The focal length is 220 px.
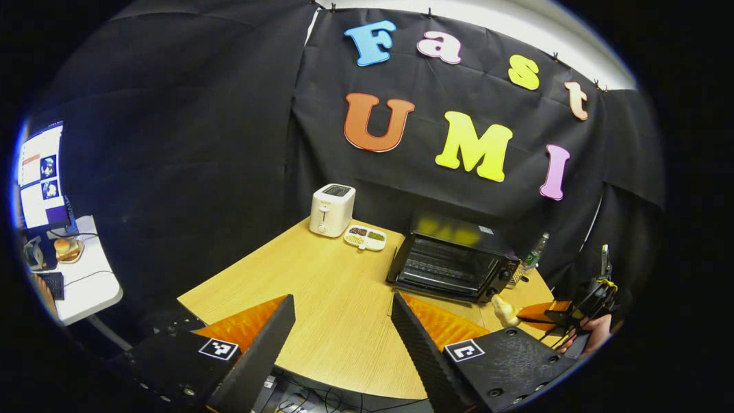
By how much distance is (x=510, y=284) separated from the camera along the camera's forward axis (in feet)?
1.908

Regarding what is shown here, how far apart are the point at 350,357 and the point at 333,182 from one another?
0.860 metres

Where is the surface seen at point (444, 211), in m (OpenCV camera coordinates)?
(0.358, 0.025, 0.962)

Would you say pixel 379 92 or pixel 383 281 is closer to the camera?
pixel 383 281

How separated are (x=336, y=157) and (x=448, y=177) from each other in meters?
0.525

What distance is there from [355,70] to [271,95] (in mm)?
422

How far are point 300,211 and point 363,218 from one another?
0.341 metres

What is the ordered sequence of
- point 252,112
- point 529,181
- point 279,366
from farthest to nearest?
point 529,181
point 252,112
point 279,366

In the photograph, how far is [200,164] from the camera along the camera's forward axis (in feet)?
1.906

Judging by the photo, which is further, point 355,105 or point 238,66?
point 355,105

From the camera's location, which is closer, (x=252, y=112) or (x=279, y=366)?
(x=279, y=366)

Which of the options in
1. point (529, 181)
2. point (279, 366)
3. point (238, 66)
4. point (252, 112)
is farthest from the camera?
point (529, 181)

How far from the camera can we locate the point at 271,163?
89.0 centimetres

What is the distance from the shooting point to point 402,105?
2.882ft

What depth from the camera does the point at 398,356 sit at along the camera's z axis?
1.067ft

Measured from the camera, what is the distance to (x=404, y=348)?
0.348 metres

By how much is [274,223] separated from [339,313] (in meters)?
0.750

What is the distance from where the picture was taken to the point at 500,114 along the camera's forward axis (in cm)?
79.8

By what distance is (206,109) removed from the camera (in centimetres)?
51.6

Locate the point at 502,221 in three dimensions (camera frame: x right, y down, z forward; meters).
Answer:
(0.645, 0.080, 0.898)

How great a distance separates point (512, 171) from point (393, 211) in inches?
24.45

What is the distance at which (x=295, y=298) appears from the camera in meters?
0.428

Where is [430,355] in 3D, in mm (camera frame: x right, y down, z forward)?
(31, 76, 75)
